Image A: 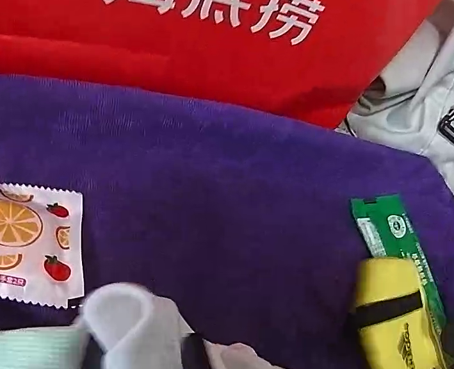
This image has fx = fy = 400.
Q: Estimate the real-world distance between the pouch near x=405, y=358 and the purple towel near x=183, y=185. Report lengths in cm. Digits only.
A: 14.7
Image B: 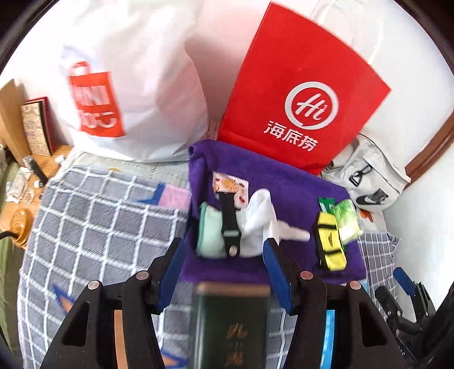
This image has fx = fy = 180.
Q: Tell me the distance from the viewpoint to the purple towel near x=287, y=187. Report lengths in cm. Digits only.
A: 31.6
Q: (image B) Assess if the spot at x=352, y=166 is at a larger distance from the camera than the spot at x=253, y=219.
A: Yes
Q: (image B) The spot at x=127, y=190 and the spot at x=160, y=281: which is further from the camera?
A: spot at x=127, y=190
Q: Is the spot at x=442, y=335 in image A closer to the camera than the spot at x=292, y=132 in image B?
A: Yes
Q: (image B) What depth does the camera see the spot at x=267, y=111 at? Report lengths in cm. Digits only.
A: 23.1
